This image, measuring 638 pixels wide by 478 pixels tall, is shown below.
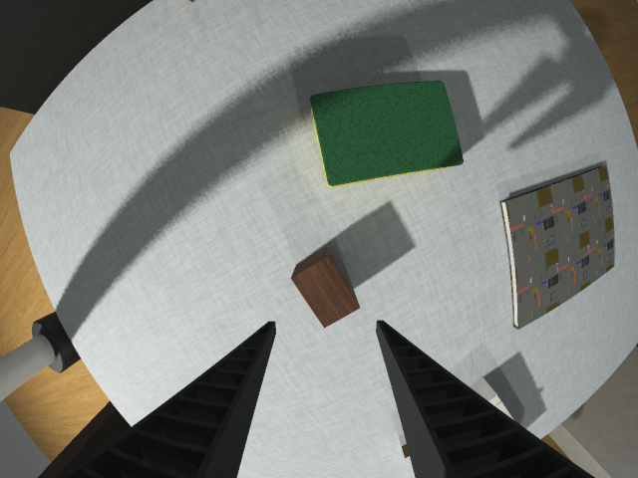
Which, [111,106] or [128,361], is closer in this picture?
[111,106]

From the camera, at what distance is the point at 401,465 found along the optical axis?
0.283 m

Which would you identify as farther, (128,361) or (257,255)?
(128,361)

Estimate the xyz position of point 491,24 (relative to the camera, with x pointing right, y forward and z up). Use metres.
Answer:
(0.201, 0.205, 0.250)

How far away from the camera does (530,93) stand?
216mm

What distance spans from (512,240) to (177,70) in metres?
0.381

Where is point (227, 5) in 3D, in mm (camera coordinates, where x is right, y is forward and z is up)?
(-98, 208, 250)

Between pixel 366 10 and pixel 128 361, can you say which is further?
pixel 128 361

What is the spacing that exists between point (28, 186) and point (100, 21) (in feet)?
0.943

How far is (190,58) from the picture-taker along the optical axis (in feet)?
0.711

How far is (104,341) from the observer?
26.1 centimetres

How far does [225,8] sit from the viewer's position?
20.8 cm

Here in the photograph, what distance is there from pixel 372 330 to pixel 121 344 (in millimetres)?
298

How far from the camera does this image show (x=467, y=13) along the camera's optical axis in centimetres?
20.4

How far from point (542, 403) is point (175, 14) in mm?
727

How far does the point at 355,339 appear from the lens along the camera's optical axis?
0.831 ft

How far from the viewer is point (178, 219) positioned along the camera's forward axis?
0.785 feet
